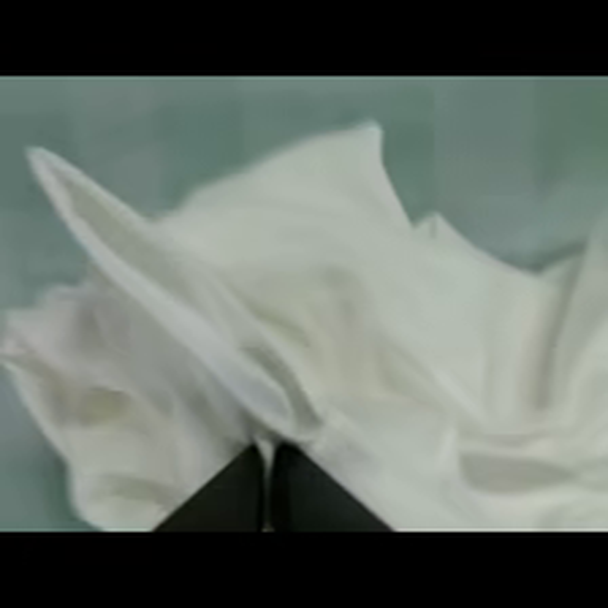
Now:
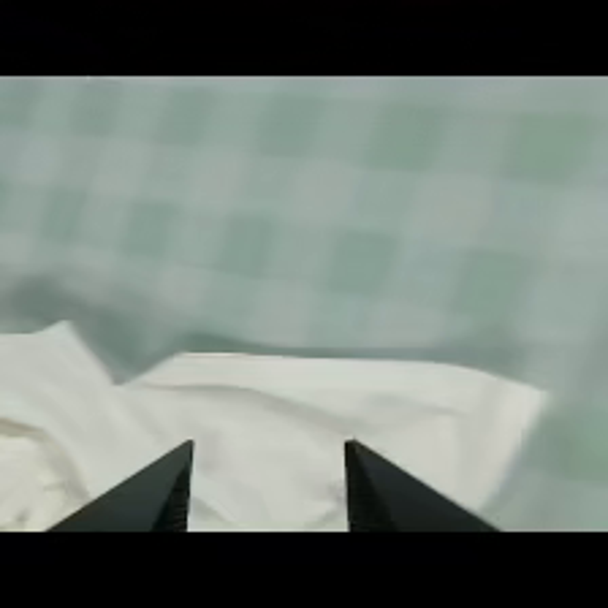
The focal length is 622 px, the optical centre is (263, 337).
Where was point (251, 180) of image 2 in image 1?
out of view
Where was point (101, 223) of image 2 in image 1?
out of view
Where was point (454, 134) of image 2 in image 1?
out of view
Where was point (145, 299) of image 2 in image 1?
out of view
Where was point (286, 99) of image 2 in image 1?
out of view
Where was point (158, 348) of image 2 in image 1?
out of view
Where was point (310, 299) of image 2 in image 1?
out of view
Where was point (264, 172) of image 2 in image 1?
out of view
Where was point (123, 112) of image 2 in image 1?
out of view
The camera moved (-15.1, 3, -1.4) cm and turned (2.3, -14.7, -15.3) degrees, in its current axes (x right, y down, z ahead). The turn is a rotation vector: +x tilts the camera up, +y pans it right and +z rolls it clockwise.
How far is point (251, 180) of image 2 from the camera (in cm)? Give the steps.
Match in image 1: out of view, so can't triangulate
Estimated depth ≈ 41.2 cm
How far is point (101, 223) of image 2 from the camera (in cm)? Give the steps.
Match in image 1: out of view, so can't triangulate
Estimated depth ≈ 46.2 cm
